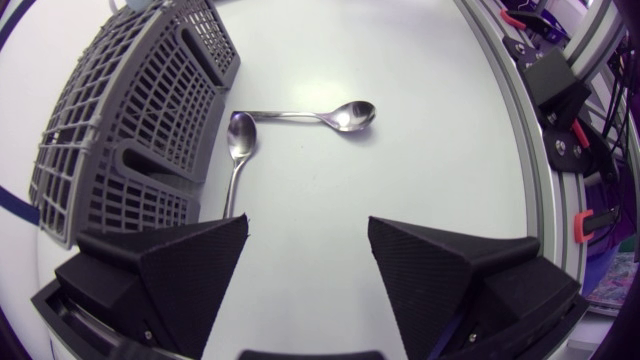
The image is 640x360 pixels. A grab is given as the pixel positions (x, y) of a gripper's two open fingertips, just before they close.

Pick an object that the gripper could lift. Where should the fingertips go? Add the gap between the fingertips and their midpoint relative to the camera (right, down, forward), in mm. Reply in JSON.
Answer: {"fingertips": [[361, 88], [363, 157]], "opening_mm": 67, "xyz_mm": [43, -36, 181]}

